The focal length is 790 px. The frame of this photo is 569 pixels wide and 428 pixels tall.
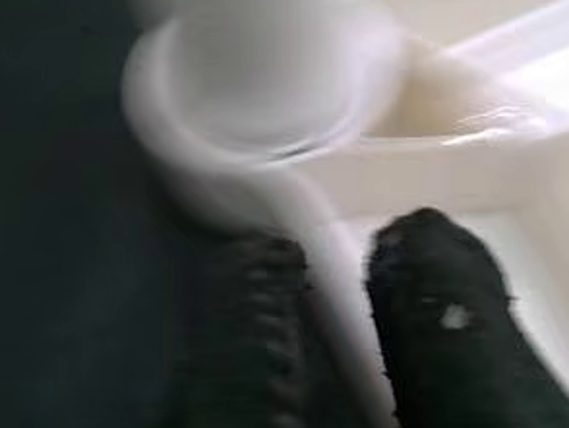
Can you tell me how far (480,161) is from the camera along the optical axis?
175mm

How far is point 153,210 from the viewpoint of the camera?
180 millimetres

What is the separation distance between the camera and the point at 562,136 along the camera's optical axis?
183 mm

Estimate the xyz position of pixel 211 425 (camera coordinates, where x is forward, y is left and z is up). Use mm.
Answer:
(64, 6, -17)

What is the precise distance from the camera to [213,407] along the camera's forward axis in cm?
6.5

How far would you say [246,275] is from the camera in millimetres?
81

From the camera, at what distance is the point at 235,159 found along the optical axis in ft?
0.580

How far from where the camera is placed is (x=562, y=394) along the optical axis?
2.65 inches

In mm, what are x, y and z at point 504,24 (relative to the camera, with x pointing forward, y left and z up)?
(218, -61, 52)

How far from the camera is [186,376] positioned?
0.220 ft

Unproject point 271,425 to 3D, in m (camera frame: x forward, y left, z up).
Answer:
(0.066, 0.001, -0.018)

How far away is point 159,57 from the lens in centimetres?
17.4
